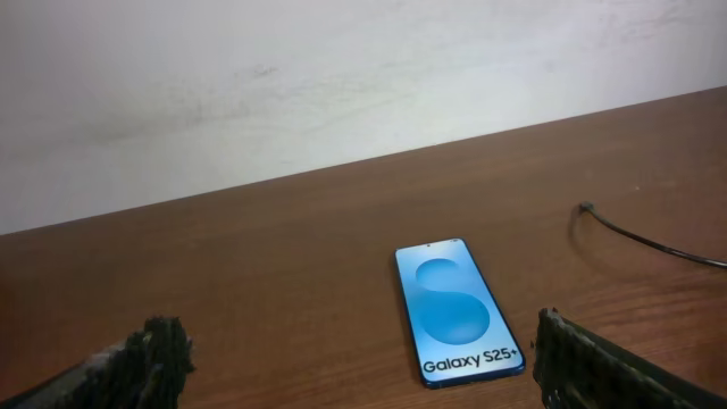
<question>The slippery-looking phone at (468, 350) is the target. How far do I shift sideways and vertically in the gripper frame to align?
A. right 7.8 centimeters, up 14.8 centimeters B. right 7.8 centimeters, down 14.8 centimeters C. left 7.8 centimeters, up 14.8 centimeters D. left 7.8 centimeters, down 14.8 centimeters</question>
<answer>B</answer>
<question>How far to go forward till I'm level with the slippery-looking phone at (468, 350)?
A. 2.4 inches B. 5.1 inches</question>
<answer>B</answer>
